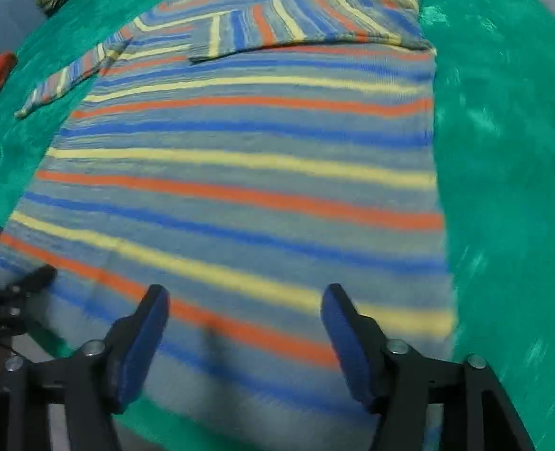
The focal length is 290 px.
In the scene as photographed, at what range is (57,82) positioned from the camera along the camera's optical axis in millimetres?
296

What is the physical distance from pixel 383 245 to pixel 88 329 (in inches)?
7.00

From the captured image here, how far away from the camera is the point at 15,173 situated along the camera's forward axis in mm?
239

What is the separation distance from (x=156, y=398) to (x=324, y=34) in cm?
28.6

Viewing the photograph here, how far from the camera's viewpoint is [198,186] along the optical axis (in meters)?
0.174

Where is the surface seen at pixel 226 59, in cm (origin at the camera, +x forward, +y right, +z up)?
(22.8, -4.3, 14.9)

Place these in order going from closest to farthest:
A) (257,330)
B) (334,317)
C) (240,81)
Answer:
1. (334,317)
2. (257,330)
3. (240,81)

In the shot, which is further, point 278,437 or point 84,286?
point 84,286

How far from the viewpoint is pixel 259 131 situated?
7.25 inches

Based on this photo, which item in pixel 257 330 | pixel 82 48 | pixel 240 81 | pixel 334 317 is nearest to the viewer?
pixel 334 317

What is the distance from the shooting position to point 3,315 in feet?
0.379

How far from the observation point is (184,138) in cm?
19.4

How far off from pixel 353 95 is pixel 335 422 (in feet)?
0.642

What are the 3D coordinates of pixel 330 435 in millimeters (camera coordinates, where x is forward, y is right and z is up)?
(105, 27, -95)

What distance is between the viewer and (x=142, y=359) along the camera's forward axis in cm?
7.7

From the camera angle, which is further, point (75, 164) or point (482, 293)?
point (75, 164)

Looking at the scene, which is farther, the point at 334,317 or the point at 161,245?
the point at 161,245

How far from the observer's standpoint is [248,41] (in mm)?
226

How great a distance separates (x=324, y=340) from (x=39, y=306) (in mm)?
201

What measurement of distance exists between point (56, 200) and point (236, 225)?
17.3 centimetres

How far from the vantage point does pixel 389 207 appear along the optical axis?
147mm

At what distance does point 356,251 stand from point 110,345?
4.51 inches

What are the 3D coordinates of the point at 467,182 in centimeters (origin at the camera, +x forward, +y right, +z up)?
(14.1, 11.1, 2.2)
